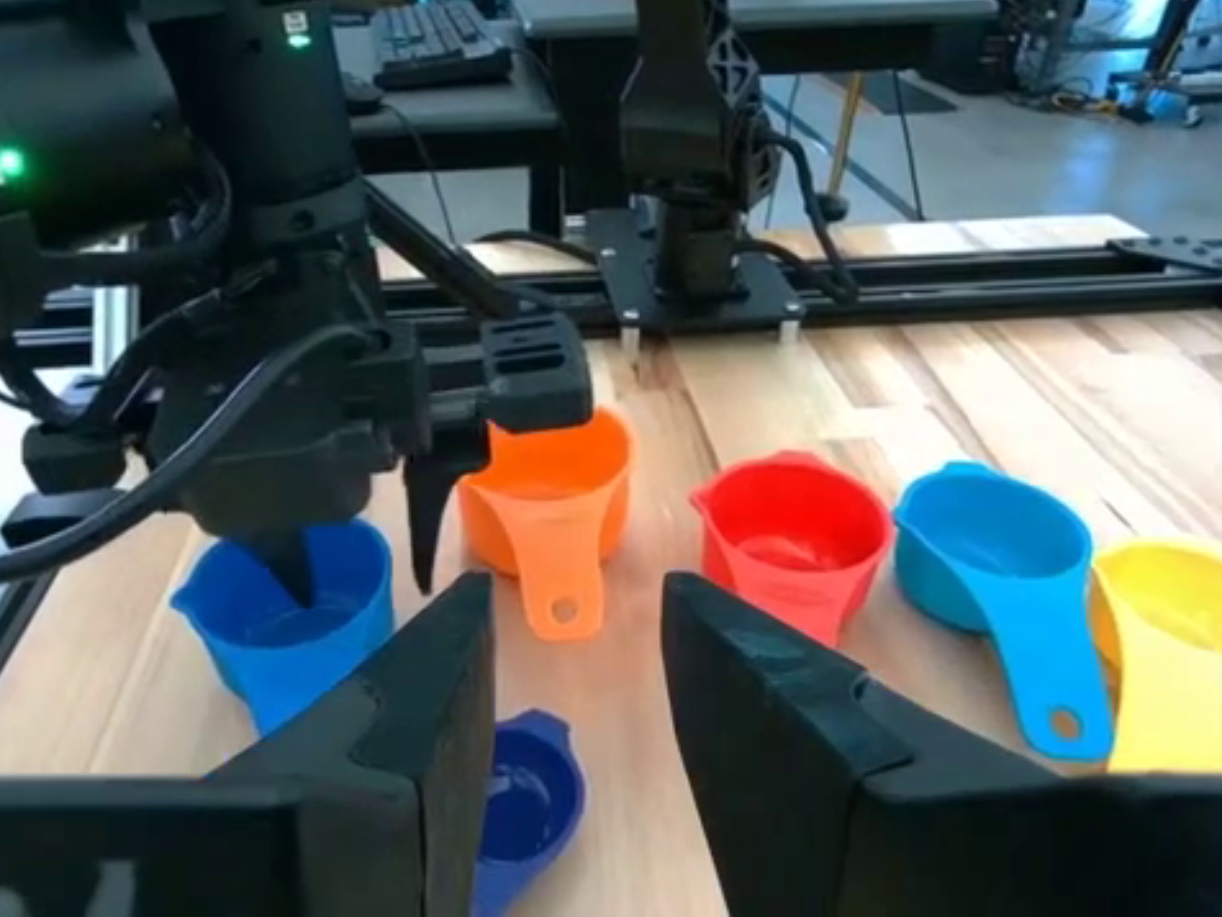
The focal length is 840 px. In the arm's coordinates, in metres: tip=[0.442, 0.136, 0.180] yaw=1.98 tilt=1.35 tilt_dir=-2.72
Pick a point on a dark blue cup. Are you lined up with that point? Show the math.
Dark blue cup: at (314, 651)
Where the gripper would land, going straight down: below the image
Gap right in the image ≈ -0.087 m
Gap up in the image ≈ 0.123 m
Image right, in the arm's axes = (cos(yaw), sin(yaw)) = (cos(1.98), sin(1.98)) = (-0.398, 0.917)
Image up, in the arm's axes = (-sin(yaw), cos(yaw)) = (-0.917, -0.398)
Move = gap right · image right + gap up · image up = -0.087 · (-0.398, 0.917) + 0.123 · (-0.917, -0.398) = (-0.078, -0.129) m
New position = tip + move = (0.442, 0.136) + (-0.078, -0.129) = (0.364, 0.007) m
Distance to move = √((-0.078)² + (-0.129)²) = 0.151 m
Lined up (within 0.02 m)? 0.151 ≥ 0.02, so no
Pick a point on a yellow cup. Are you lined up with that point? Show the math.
Yellow cup: at (1197, 622)
Where the gripper would land, going straight down: below the image
Gap right in the image ≈ 0.253 m
Gap up in the image ≈ 0.158 m
Image right, in the arm's axes = (cos(yaw), sin(yaw)) = (cos(1.98), sin(1.98)) = (-0.398, 0.917)
Image up, in the arm's axes = (-sin(yaw), cos(yaw)) = (-0.917, -0.398)
Move = gap right · image right + gap up · image up = 0.253 · (-0.398, 0.917) + 0.158 · (-0.917, -0.398) = (-0.246, 0.169) m
New position = tip + move = (0.442, 0.136) + (-0.246, 0.169) = (0.196, 0.305) m
Distance to move = √((-0.246)² + 0.169²) = 0.298 m
Lined up (within 0.02 m)? 0.298 ≥ 0.02, so no
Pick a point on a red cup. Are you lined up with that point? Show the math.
Red cup: at (799, 527)
Where the gripper would land, going straight down: below the image
Gap right in the image ≈ 0.110 m
Gap up in the image ≈ 0.218 m
Image right, in the arm's axes = (cos(yaw), sin(yaw)) = (cos(1.98), sin(1.98)) = (-0.398, 0.917)
Image up, in the arm's axes = (-sin(yaw), cos(yaw)) = (-0.917, -0.398)
Move = gap right · image right + gap up · image up = 0.110 · (-0.398, 0.917) + 0.218 · (-0.917, -0.398) = (-0.244, 0.014) m
New position = tip + move = (0.442, 0.136) + (-0.244, 0.014) = (0.198, 0.150) m
Distance to move = √((-0.244)² + 0.014²) = 0.244 m
Lined up (within 0.02 m)? 0.244 ≥ 0.02, so no
